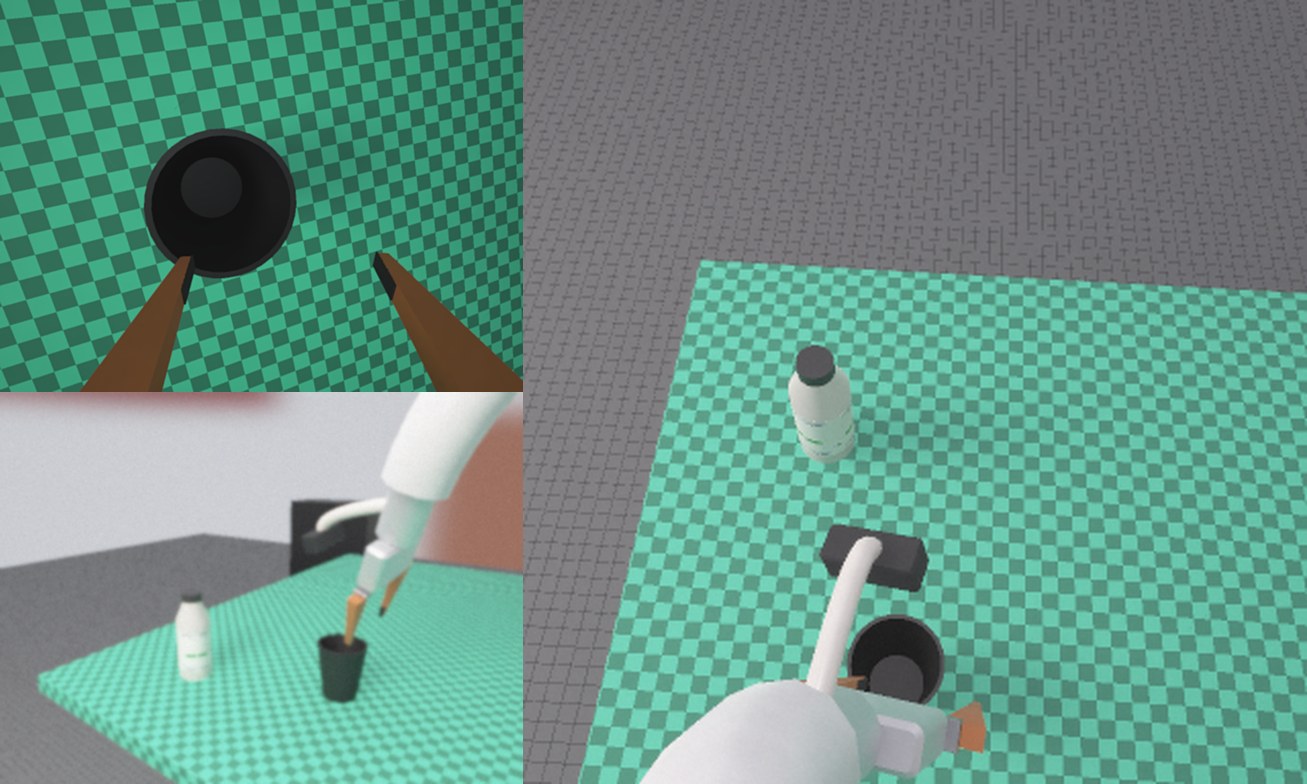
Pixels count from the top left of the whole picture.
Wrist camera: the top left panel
> What's the range from the camera to the cup at (x=220, y=203)?
20.5 cm
> Compare the spot at (x=230, y=131) with the spot at (x=219, y=296): which one is closer to the camera?
The spot at (x=230, y=131)
> depth of the spot at (x=224, y=362)
22.7 cm
> From the camera, how far is the spot at (x=487, y=13)?
24.1 cm
